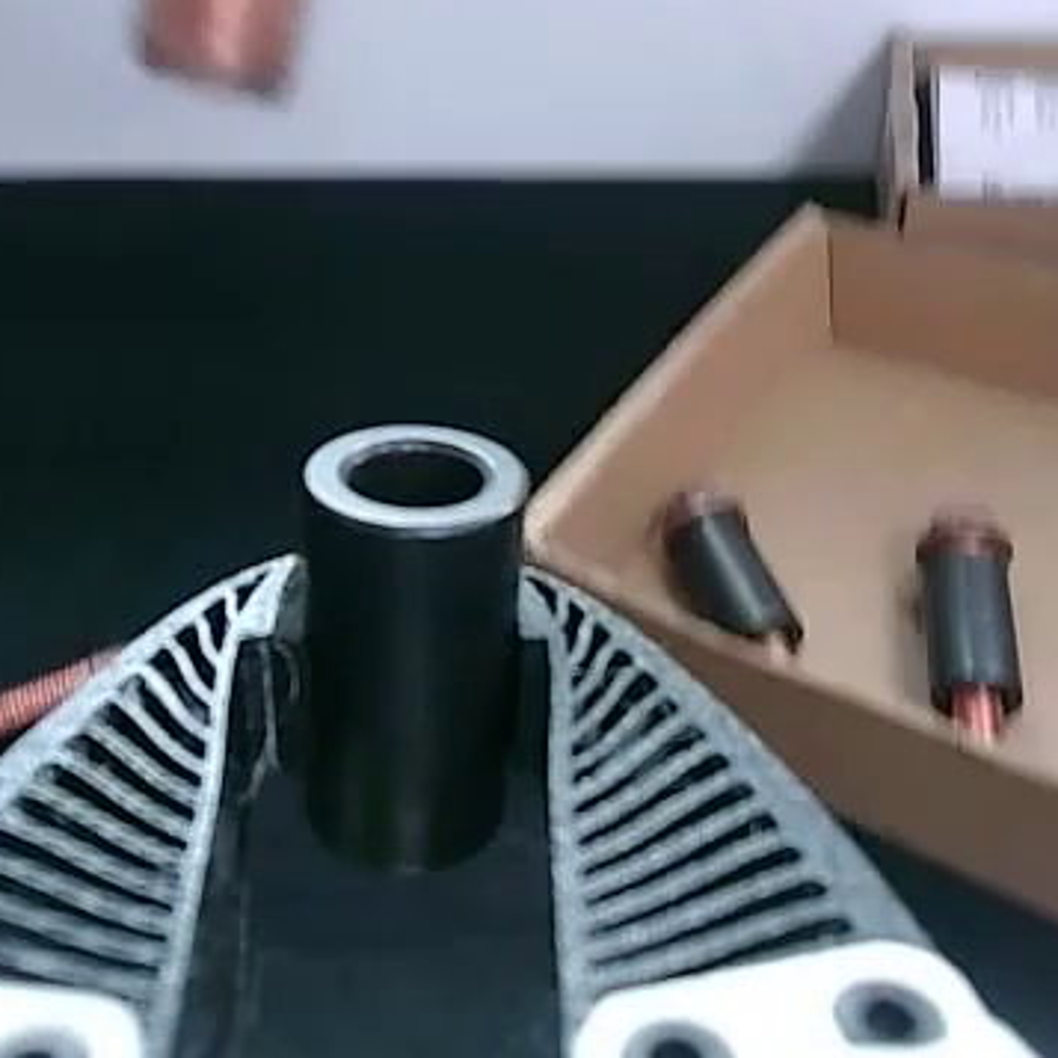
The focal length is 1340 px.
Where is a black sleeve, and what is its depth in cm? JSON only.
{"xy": [416, 668], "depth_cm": 11.7}
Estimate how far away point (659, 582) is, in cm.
31.6
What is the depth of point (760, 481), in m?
0.343
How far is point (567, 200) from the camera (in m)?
0.475
